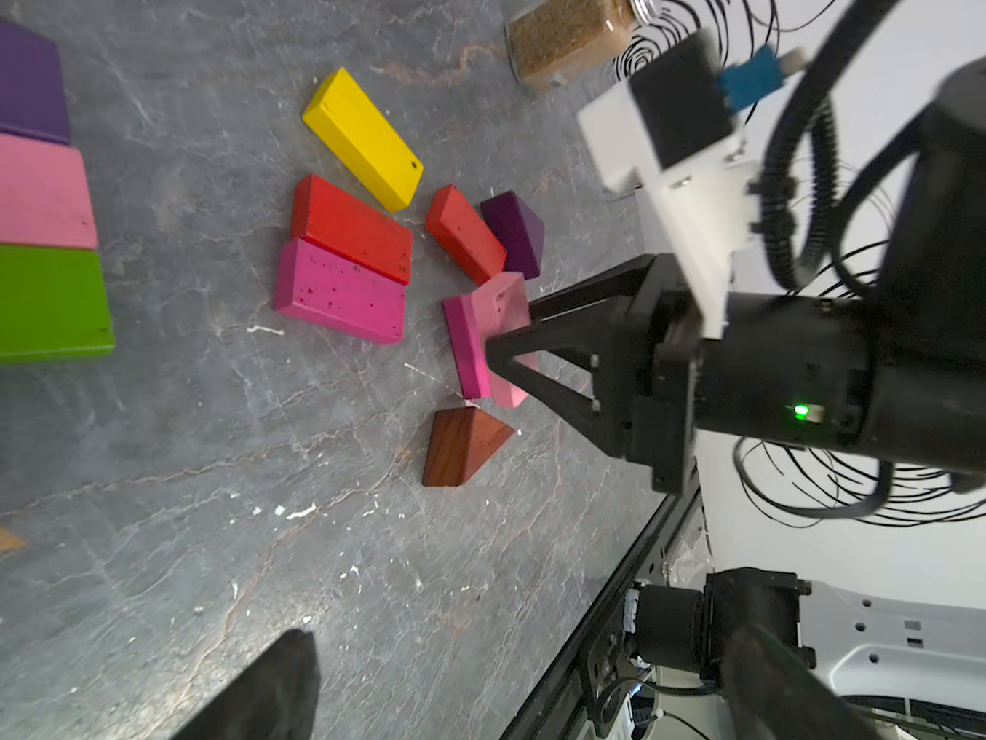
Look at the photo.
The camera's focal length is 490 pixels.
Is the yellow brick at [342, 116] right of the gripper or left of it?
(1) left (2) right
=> (1)
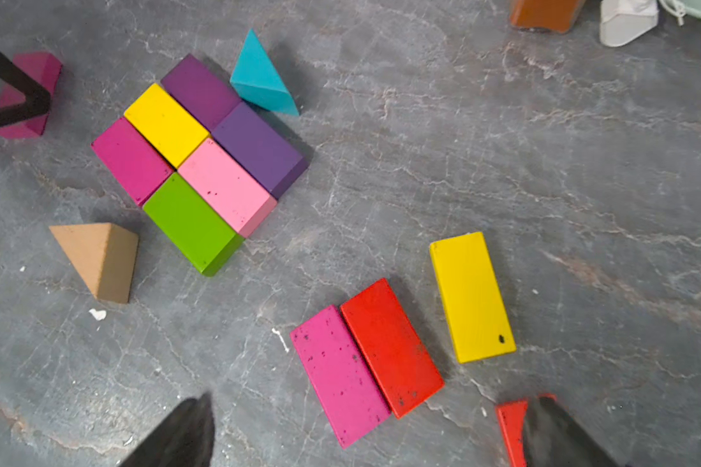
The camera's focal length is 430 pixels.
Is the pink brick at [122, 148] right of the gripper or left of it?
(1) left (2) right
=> (1)
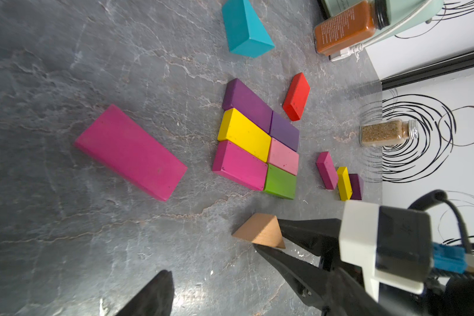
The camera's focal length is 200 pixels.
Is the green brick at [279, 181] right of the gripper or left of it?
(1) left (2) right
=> (2)
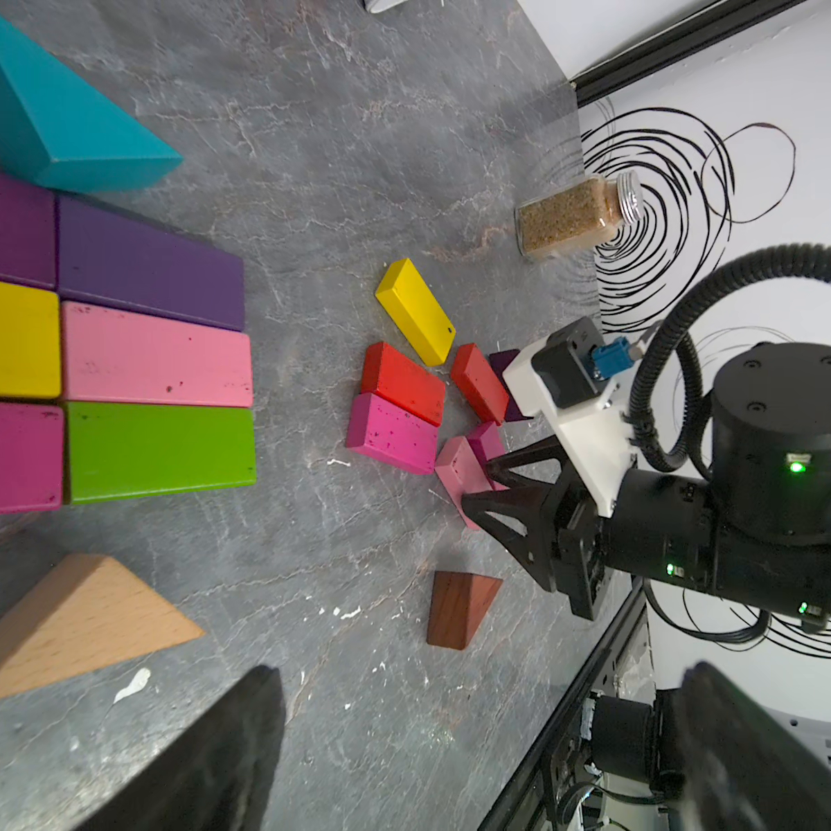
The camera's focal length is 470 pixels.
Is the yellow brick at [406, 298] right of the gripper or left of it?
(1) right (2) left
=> (2)
